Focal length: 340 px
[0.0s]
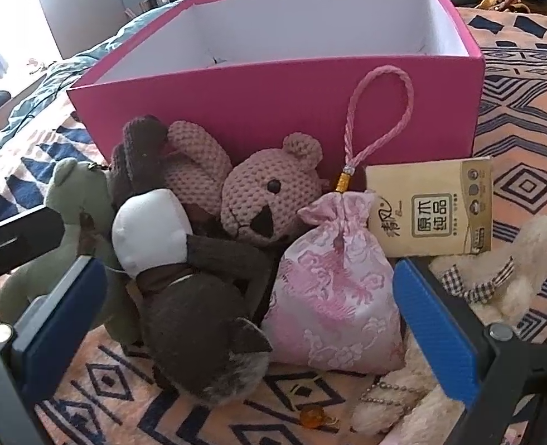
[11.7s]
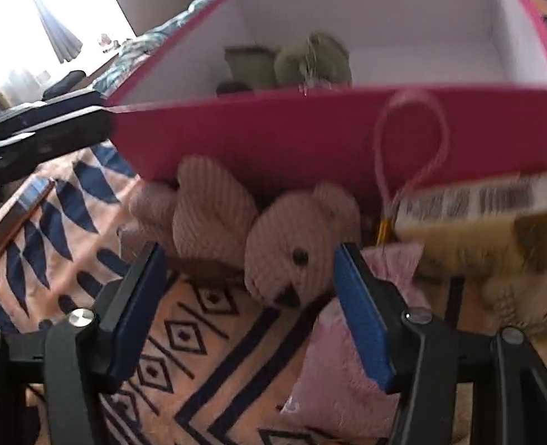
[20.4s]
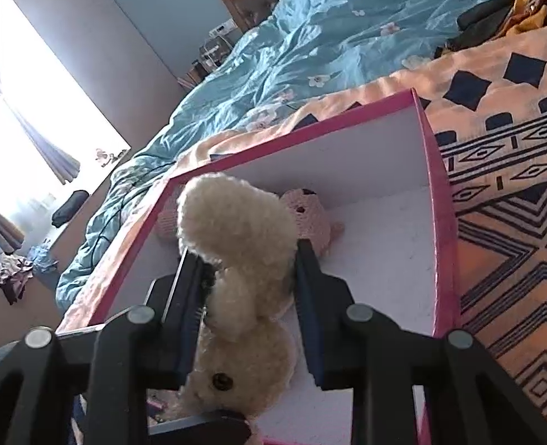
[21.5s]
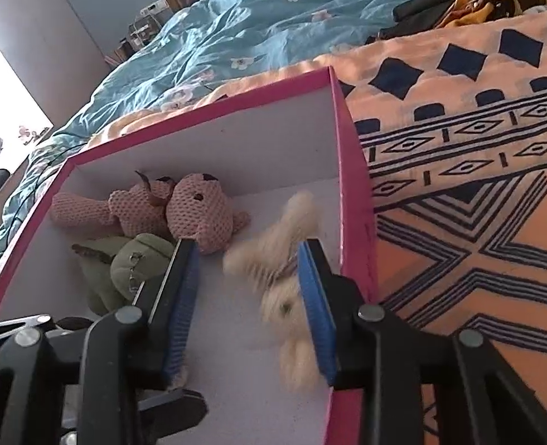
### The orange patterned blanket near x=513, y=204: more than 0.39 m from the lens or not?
No.

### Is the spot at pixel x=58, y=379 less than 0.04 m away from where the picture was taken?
No.

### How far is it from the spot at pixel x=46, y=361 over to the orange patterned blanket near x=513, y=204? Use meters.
0.27 m.

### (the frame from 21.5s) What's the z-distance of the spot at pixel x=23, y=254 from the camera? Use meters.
0.26 m.

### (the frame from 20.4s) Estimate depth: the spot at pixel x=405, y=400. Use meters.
0.06 m.

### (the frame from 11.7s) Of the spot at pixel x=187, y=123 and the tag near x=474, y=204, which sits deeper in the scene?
The spot at pixel x=187, y=123.

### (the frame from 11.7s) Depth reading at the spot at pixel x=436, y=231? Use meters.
0.14 m.

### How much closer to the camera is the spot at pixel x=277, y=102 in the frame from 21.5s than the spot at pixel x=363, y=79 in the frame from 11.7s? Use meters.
0.07 m.

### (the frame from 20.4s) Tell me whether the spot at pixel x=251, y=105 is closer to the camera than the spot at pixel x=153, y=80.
Yes.

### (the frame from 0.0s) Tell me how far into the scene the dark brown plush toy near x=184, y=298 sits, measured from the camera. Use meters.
0.15 m.

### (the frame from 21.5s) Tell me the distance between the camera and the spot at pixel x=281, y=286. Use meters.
0.21 m.

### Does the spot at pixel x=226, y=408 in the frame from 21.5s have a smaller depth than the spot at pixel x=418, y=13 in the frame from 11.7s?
Yes.

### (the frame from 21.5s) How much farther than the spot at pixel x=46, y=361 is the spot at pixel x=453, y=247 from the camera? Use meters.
0.15 m.

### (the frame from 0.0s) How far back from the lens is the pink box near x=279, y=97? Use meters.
0.18 m.

